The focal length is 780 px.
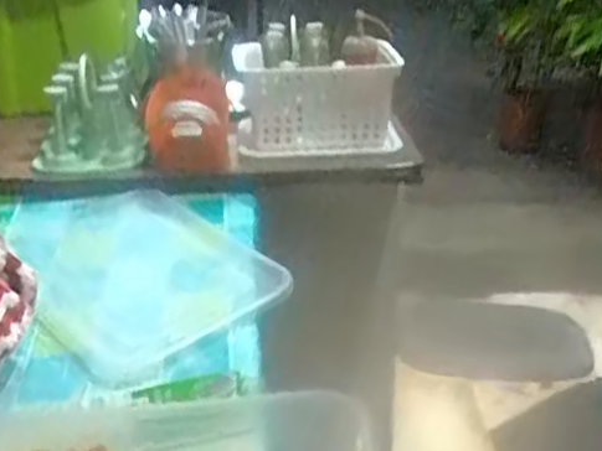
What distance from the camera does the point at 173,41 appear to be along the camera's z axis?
134.5 cm

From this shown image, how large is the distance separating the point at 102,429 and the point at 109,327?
0.790ft

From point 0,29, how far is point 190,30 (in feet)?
1.022

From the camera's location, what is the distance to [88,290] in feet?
3.026

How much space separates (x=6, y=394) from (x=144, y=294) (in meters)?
0.186

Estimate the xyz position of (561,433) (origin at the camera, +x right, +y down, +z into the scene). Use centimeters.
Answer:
(56.5, 45.1, 168.9)

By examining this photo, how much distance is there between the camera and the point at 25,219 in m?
1.089

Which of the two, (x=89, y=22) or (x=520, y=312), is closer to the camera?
(x=89, y=22)

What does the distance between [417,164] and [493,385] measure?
0.756 metres

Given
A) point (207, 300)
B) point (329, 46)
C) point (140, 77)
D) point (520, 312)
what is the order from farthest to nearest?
point (520, 312) > point (140, 77) > point (329, 46) > point (207, 300)

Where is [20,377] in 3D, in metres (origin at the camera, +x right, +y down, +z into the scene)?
(-0.291, 0.158, 0.815)

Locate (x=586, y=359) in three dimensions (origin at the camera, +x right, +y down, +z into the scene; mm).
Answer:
(692, 326, 1887)

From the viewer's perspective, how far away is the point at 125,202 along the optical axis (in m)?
1.091

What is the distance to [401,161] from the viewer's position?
118.1 centimetres

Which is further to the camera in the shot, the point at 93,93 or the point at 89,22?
the point at 89,22

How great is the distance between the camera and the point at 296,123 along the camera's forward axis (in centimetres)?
114.3

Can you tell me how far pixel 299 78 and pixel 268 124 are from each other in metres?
0.104

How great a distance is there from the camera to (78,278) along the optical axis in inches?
37.47

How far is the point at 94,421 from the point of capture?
63.8cm

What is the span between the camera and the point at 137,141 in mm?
1117

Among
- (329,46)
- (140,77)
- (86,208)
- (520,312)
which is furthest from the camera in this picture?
(520,312)

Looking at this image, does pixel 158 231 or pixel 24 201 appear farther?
pixel 24 201

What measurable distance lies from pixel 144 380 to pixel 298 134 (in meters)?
0.493
